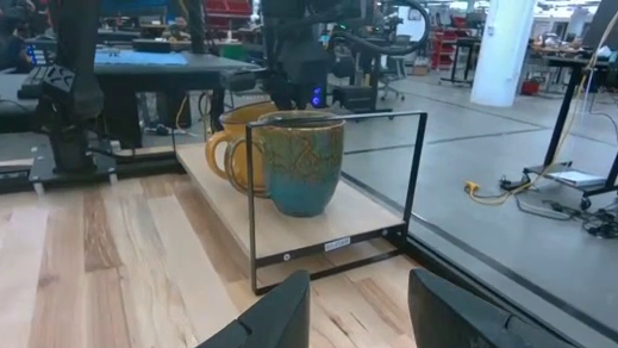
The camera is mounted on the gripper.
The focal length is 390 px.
**Question:** From the viewpoint of someone standing in front of the camera but facing toward the lens, on which side, right or left, does the black frame bar at column 394, row 232 sit relative to the speckled olive-and-teal glazed mug at column 301, row 147?
Options: left | right
**Answer:** left

**Question:** Scanning the photo from left to right, which object comes up first: the speckled olive-and-teal glazed mug at column 301, row 147 or the black frame bar at column 394, row 232?
Options: the black frame bar | the speckled olive-and-teal glazed mug
**Answer:** the speckled olive-and-teal glazed mug

**Question:** If each object's y is its pixel distance from the top edge of the image, which is nearer zero, the speckled olive-and-teal glazed mug at column 301, row 147 or the black frame bar at column 394, row 232?
Options: the black frame bar | the speckled olive-and-teal glazed mug
**Answer:** the speckled olive-and-teal glazed mug

